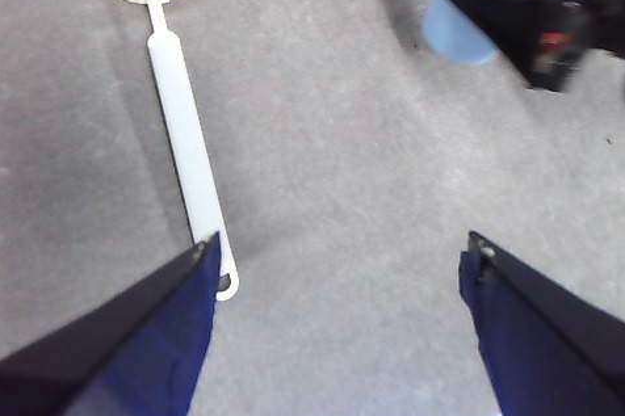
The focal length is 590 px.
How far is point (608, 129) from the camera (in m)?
0.507
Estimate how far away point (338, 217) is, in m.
0.386
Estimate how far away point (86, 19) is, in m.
0.385
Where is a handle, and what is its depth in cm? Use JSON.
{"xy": [206, 221], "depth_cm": 34.1}
